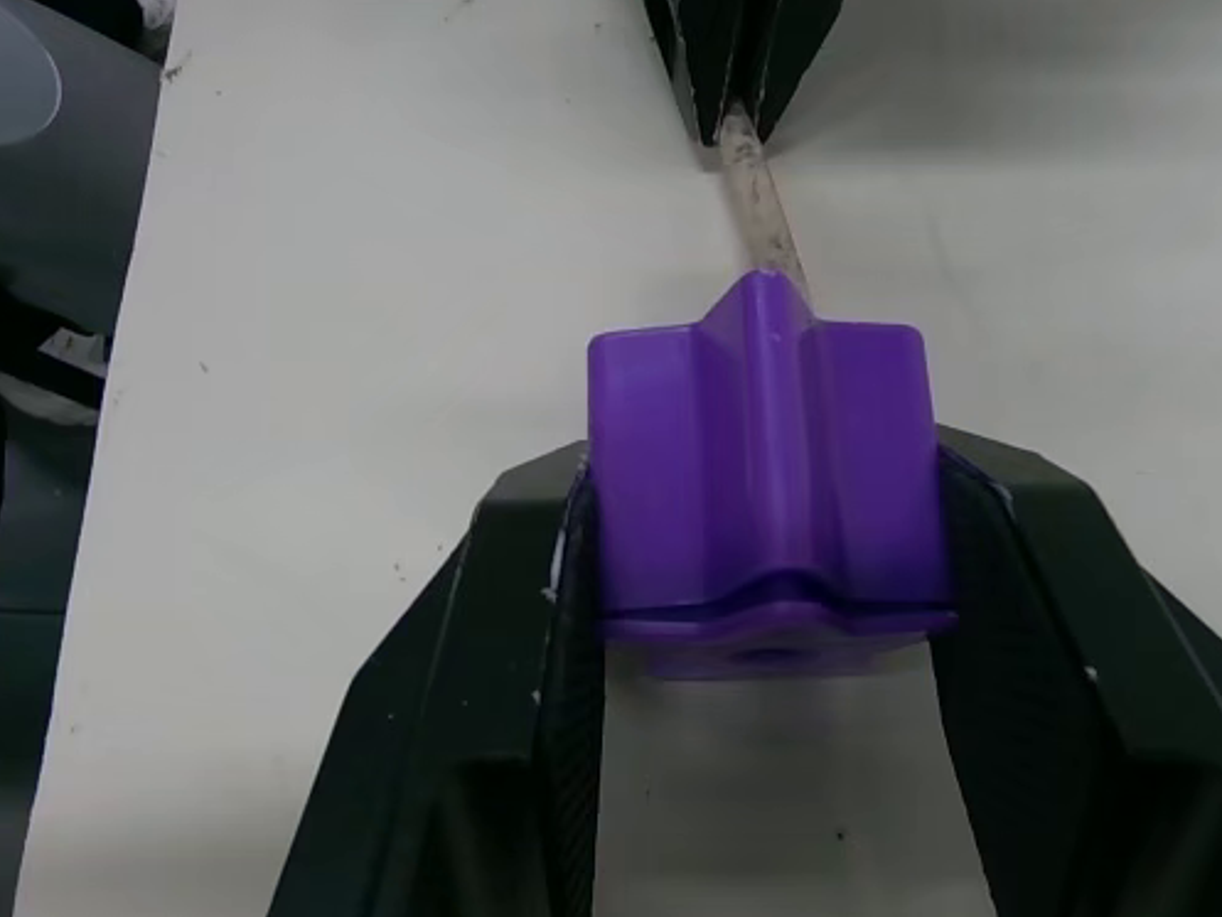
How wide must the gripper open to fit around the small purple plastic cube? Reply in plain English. Width-wise, the small purple plastic cube comes in at 3.0 cm.
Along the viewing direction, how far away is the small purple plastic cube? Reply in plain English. As far as I can tell, the small purple plastic cube is 7.6 cm from the camera.
